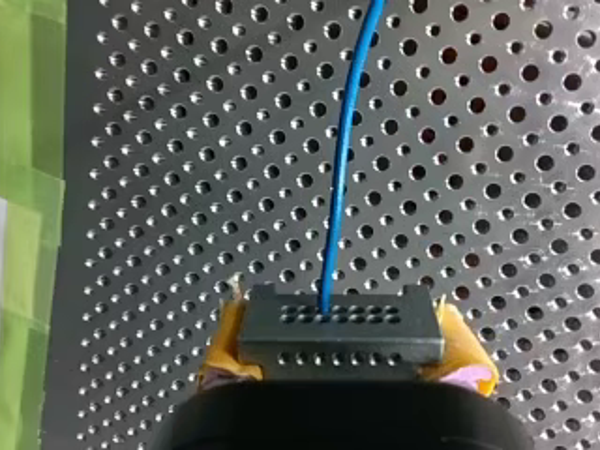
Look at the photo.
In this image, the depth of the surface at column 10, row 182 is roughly 0.378 m.
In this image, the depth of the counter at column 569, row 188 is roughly 0.281 m.
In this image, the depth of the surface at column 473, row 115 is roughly 0.284 m.
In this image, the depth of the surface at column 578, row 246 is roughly 0.287 m.
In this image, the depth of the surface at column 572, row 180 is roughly 0.279 m.
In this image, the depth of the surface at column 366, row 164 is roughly 0.307 m.
